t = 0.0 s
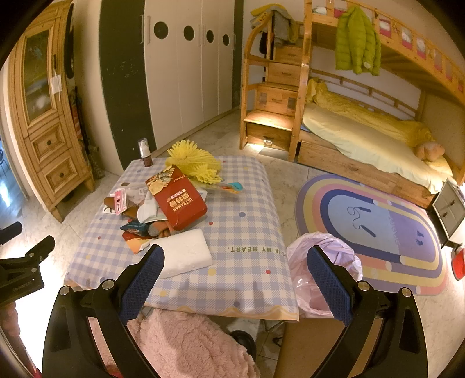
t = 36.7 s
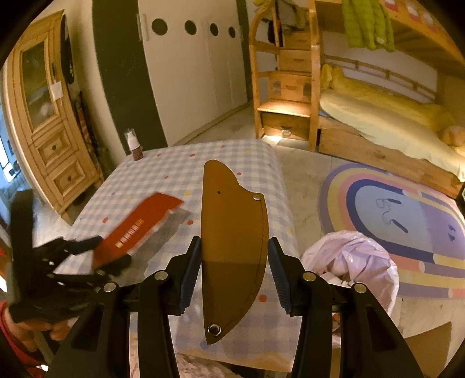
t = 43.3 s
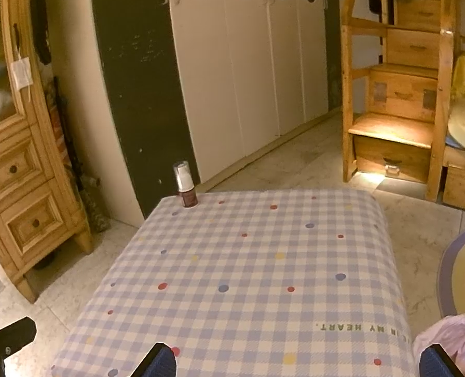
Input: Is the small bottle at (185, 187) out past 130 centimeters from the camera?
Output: No.
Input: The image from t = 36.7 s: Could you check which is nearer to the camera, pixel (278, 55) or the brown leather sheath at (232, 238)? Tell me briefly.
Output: The brown leather sheath at (232, 238), by the look of it.
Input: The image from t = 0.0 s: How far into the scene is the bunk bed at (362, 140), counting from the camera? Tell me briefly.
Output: Its depth is about 105.0 centimeters.
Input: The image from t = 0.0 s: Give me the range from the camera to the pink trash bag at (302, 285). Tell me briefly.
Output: The camera is 52.3 centimeters from the pink trash bag at (302, 285).
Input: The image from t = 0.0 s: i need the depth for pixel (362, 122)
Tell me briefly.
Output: It's roughly 156.8 centimeters from the lens.
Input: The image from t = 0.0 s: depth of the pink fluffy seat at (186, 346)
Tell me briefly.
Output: Maybe 19.5 centimeters.
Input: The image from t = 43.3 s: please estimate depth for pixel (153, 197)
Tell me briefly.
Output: Approximately 144.2 centimeters.
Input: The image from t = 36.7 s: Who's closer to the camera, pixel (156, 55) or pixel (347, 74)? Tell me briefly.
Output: pixel (156, 55)
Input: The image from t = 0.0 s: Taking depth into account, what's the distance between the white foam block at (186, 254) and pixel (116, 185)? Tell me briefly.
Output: The distance is about 37.0 centimeters.
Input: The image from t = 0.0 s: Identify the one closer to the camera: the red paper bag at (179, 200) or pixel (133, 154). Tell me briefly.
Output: It's the red paper bag at (179, 200).
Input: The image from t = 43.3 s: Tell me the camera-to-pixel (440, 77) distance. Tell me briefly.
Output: It's roughly 104.4 centimeters from the lens.
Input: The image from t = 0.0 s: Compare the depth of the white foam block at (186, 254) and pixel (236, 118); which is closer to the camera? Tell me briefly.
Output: Pretty sure it's the white foam block at (186, 254).
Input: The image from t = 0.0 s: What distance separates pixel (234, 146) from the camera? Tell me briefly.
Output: Pixel (234, 146) sits about 158.6 centimeters away.
